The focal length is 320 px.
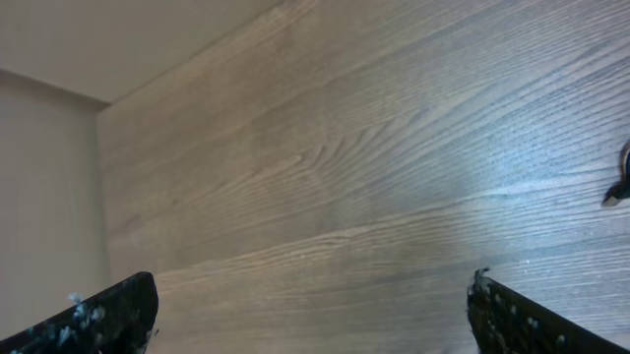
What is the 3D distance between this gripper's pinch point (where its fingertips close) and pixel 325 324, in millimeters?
375

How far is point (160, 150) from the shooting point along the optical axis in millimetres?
606

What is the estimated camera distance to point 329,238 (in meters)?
0.44

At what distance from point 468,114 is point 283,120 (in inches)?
10.17

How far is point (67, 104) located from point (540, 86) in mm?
830

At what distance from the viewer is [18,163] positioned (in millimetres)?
569

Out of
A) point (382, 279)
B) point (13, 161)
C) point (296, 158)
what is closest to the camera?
point (382, 279)

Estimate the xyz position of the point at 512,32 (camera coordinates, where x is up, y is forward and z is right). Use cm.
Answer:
(17.0, 37.2, 23.0)

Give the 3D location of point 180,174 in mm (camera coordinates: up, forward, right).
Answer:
(6, 577, -246)

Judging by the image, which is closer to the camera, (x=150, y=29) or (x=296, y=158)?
(x=296, y=158)

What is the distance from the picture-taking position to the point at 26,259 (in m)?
0.54

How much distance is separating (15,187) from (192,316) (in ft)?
1.27

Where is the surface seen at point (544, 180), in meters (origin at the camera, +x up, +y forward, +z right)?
(-0.003, 0.344, 0.247)

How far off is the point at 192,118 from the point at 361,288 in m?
0.41

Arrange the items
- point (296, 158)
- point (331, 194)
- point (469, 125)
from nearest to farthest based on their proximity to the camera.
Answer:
point (469, 125), point (331, 194), point (296, 158)

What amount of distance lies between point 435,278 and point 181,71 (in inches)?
22.03

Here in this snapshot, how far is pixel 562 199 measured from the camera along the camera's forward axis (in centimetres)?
33.5

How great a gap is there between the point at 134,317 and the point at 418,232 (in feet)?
1.17

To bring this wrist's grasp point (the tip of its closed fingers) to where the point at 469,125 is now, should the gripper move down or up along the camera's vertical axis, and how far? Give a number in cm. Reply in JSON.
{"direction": "up", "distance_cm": 9.7}

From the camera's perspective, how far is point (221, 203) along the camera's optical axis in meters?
0.53

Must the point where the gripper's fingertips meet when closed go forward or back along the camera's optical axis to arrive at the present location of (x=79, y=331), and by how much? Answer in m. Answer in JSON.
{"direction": "back", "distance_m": 0.030}

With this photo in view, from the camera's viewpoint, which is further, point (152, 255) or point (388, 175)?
point (152, 255)

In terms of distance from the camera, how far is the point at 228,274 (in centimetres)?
50.9

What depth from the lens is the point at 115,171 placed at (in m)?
0.66

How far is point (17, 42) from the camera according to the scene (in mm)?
491

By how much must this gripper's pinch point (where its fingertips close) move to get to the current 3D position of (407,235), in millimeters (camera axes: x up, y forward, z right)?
(-38, 304, 114)

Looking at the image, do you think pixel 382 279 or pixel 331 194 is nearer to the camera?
pixel 382 279
